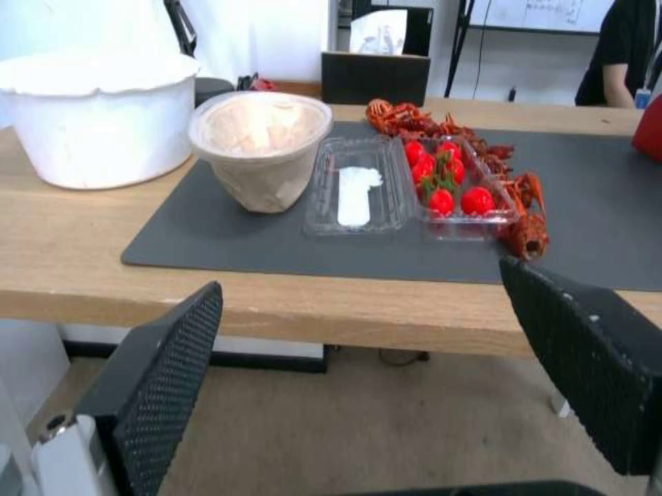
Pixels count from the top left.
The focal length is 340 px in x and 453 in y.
I'm trying to figure out if the spot at (152, 22) or the spot at (637, 92) is closer to the camera. Which?
The spot at (152, 22).
the spot at (286, 162) vs the spot at (596, 422), which is further away
The spot at (286, 162).
The spot at (286, 162) from the spot at (492, 391), distance? In inches, please.
45.3 in.
